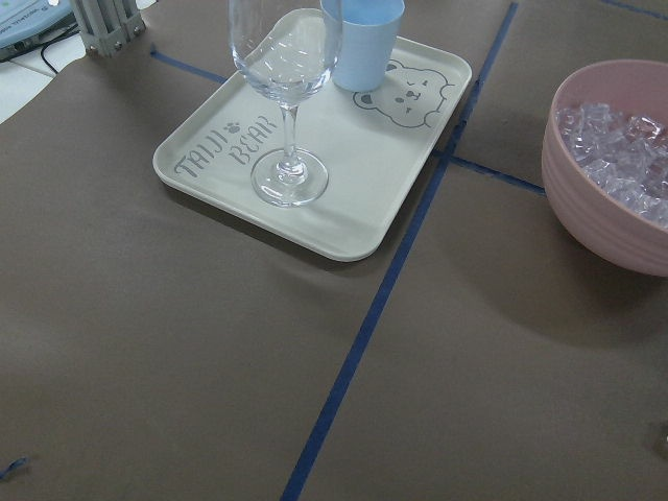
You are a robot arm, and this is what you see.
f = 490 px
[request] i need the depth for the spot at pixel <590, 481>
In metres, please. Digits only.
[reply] 0.315
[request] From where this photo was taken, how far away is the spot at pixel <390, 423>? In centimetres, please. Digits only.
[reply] 32.9
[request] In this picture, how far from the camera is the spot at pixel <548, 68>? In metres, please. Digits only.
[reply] 0.563
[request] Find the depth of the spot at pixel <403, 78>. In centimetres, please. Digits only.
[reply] 53.4
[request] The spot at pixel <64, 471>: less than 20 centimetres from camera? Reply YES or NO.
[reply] NO
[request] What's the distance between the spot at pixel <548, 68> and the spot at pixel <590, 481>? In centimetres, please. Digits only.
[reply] 44.8
